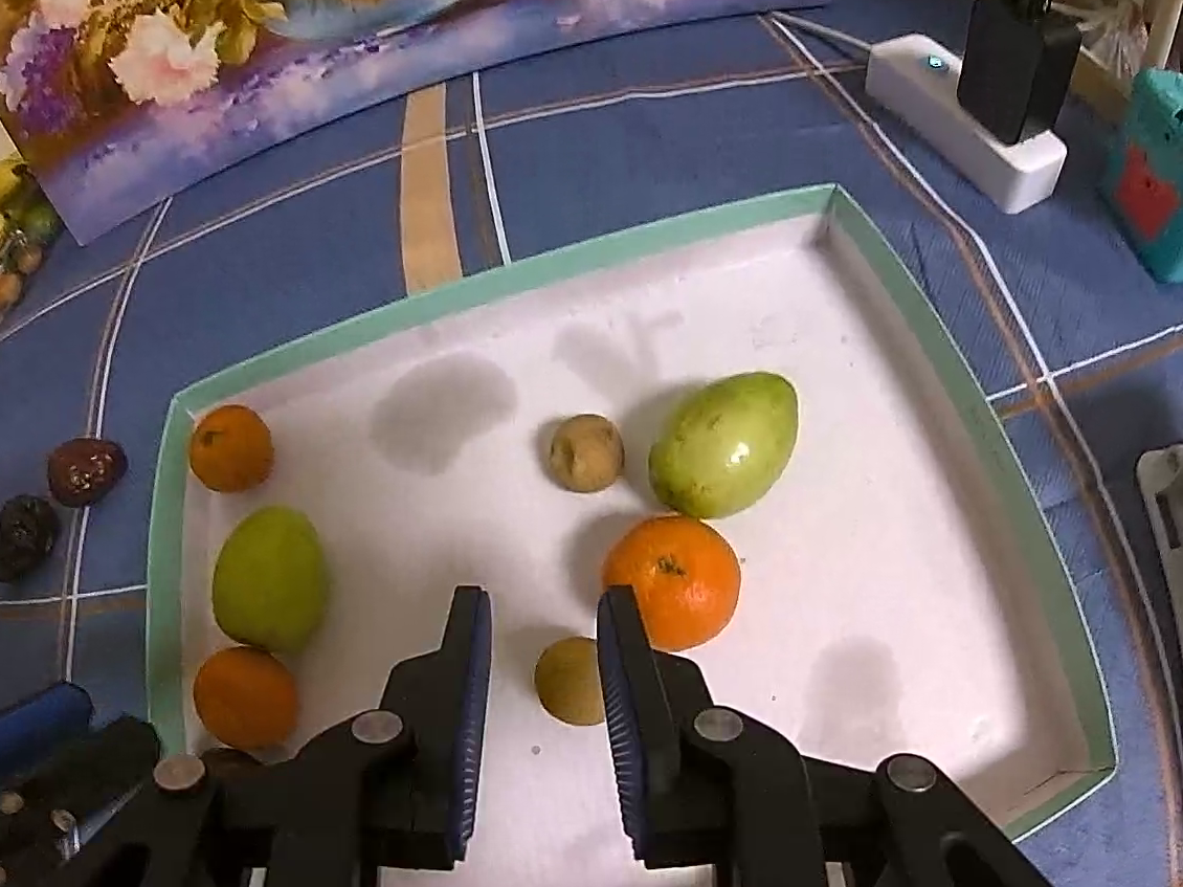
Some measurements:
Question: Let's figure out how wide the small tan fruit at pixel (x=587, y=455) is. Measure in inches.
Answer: 0.9 inches.

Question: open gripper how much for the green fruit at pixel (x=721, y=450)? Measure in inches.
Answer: 1.4 inches.

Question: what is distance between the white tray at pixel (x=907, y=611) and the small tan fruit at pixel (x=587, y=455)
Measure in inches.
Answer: 4.5 inches.

